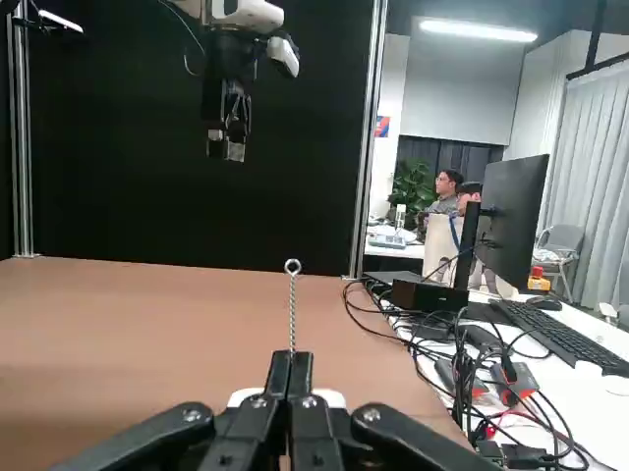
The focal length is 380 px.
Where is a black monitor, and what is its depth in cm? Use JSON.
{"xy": [514, 182], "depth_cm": 101.4}
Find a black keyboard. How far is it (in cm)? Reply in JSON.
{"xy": [573, 347], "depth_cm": 86.7}
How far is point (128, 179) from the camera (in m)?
1.296
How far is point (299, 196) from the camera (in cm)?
132.9
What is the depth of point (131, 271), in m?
1.227
